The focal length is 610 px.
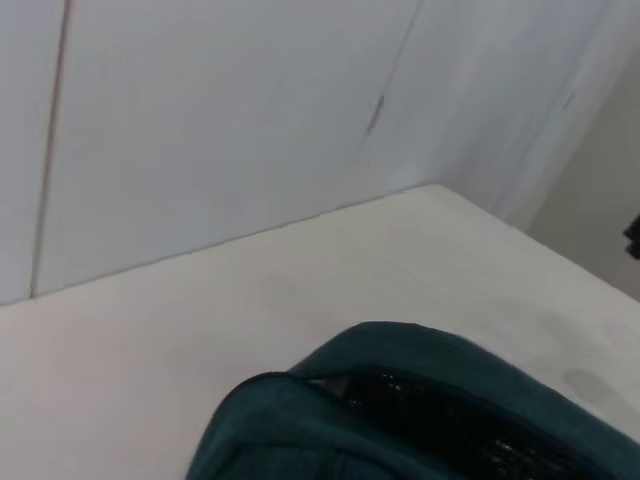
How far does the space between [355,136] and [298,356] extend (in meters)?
0.261

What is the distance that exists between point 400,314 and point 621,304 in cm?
36.8

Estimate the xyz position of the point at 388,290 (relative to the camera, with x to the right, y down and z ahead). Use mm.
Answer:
(77, 49, 621)

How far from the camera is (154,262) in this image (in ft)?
1.683

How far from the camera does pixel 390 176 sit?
2.530ft

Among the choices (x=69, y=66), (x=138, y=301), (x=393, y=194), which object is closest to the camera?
(x=69, y=66)

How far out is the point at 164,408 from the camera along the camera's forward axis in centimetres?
40.2

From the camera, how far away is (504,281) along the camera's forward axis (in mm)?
729

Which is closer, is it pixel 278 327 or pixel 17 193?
pixel 17 193

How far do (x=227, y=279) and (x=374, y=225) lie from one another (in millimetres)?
247

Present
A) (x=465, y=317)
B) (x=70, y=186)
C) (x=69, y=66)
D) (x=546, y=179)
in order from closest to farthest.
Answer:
(x=69, y=66), (x=70, y=186), (x=465, y=317), (x=546, y=179)

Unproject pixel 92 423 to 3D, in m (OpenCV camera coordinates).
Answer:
(-0.134, 0.110, 0.374)

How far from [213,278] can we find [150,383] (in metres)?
0.133

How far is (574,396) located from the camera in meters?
0.587

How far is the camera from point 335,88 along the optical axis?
56.5 centimetres

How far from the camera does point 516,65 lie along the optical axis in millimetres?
878

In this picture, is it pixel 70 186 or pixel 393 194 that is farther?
pixel 393 194

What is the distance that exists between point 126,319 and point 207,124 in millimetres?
158

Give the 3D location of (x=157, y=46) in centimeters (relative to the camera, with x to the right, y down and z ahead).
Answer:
(-9.8, -12.3, 38.5)

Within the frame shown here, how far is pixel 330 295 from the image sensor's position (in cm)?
57.6

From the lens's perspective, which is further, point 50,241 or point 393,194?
point 393,194

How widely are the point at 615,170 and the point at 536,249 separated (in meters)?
0.842

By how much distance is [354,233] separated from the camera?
69.1cm
